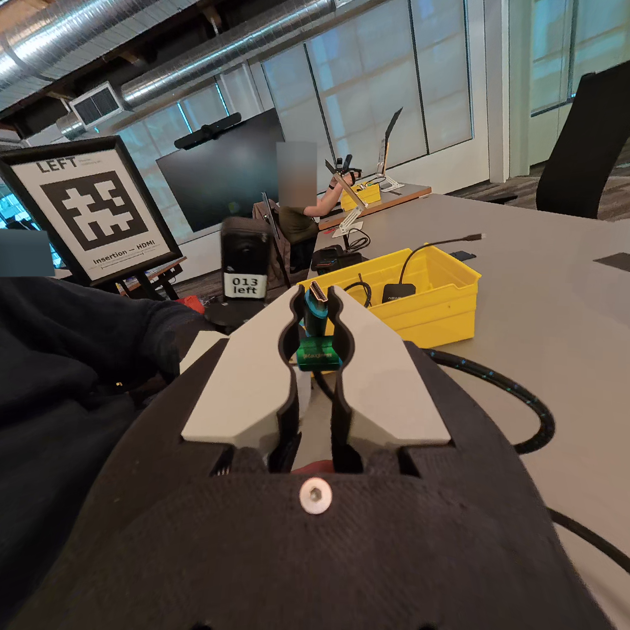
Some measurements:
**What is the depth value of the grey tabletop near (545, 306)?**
I'd estimate 16.1 in.

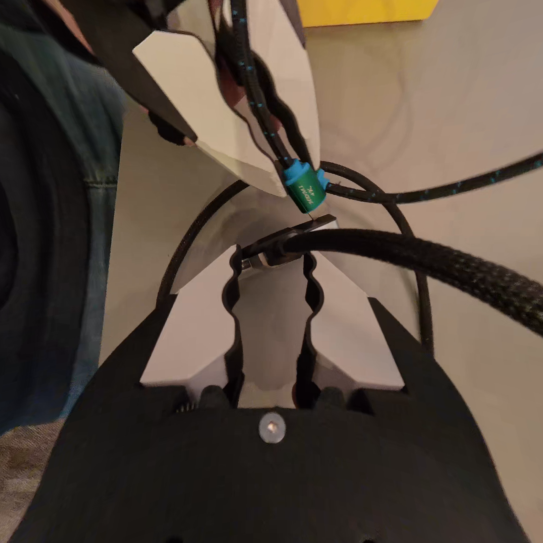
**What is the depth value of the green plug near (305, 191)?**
I'd estimate 5.5 in.

